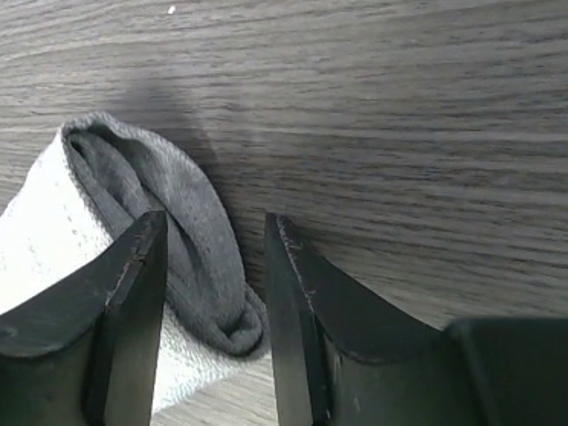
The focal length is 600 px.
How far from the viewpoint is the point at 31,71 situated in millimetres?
196

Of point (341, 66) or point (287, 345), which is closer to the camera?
point (287, 345)

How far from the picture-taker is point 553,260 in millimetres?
116

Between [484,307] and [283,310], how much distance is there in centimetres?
4.7

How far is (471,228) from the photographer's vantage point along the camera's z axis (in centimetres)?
12.3

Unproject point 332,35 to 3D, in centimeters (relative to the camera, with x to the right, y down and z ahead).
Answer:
(1.0, -3.8, 12.5)

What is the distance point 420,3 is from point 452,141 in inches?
1.07

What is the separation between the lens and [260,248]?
16.0 cm

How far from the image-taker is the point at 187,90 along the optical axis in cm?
15.6

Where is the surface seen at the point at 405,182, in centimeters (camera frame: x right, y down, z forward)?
(2.5, -0.7, 12.8)

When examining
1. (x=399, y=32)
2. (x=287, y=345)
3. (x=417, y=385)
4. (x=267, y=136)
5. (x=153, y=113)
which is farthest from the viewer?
(x=153, y=113)

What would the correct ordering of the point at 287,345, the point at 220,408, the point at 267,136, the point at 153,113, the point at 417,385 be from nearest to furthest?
1. the point at 417,385
2. the point at 287,345
3. the point at 267,136
4. the point at 153,113
5. the point at 220,408

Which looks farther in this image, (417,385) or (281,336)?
(281,336)

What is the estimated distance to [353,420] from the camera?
5.7 cm

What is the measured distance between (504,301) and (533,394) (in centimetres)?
9.5

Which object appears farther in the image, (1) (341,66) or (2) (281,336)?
(1) (341,66)

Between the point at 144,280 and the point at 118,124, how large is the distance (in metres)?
0.059

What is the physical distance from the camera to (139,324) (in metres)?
0.101

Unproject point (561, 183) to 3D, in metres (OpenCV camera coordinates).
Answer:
(0.048, -0.005, 0.110)

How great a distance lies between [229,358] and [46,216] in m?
0.061

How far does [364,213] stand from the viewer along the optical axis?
5.38 inches

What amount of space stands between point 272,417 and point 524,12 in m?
0.130

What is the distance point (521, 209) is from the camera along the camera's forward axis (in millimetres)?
116
